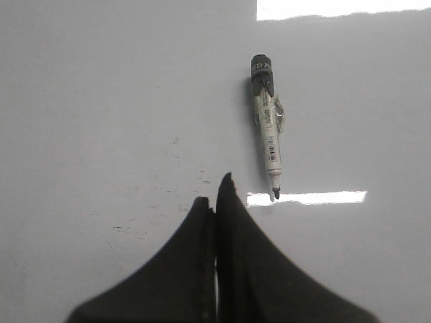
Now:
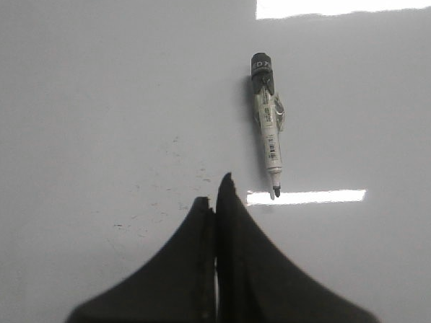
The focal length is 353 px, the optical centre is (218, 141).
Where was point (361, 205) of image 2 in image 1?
[361, 206]
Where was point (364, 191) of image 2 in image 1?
[364, 193]
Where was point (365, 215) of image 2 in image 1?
[365, 217]
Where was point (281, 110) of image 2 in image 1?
[281, 112]
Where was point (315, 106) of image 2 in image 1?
[315, 107]
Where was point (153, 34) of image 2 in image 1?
[153, 35]
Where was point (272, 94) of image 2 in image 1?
[272, 96]
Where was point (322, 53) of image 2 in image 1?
[322, 55]
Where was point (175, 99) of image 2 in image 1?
[175, 100]
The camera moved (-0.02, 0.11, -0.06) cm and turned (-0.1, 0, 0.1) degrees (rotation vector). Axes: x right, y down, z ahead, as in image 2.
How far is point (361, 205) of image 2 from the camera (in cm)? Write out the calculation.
In image 1: (361, 206)
Lens distortion: small
Without the rotation = (361, 206) rotated by (0.1, 0, -0.1) degrees = (361, 205)
Shift in x = 361 - 361 = 0 px, too small to triangulate
Depth ~ 33.3 cm
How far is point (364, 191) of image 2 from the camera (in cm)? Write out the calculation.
In image 1: (364, 193)
Lens distortion: small
Without the rotation = (364, 193) rotated by (0.1, 0, -0.1) degrees = (364, 192)
Shift in y = 192 - 191 = 1 px, too small to triangulate
Depth ~ 33.5 cm
